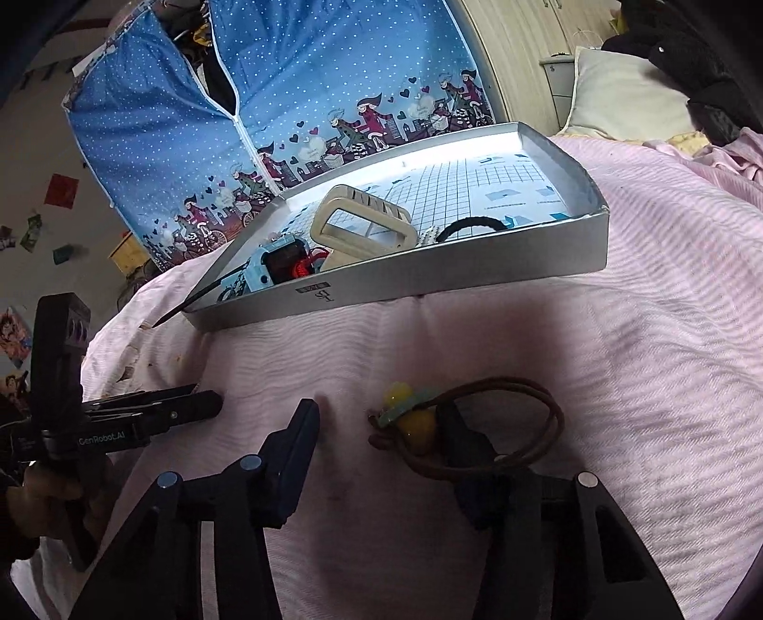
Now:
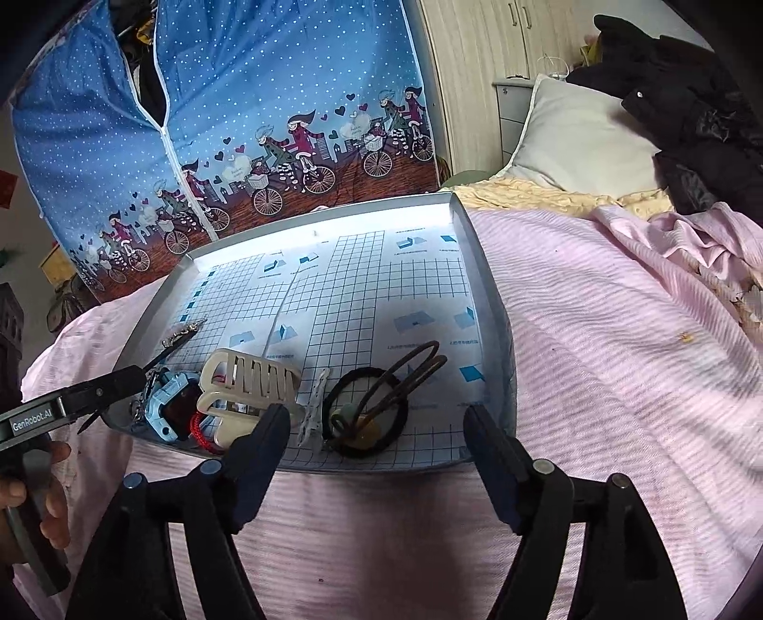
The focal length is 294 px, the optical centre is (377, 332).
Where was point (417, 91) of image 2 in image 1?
[473, 73]
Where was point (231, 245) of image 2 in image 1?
[322, 182]
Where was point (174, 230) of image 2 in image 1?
[252, 211]
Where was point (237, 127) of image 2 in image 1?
[308, 111]
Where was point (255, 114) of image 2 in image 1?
[325, 99]
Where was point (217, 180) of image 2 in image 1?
[294, 161]
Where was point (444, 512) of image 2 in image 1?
[565, 299]
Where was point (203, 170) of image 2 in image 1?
[279, 152]
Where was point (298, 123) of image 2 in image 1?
[367, 105]
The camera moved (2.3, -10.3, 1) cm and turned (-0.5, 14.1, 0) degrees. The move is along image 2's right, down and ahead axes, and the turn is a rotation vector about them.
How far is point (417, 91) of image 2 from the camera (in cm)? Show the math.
Match in image 1: (473, 73)
Lens distortion: too large to triangulate
Depth by eye: about 67.7 cm
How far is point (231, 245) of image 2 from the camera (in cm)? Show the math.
Match in image 1: (322, 182)
Lens distortion: too large to triangulate
Depth by eye: about 32.6 cm
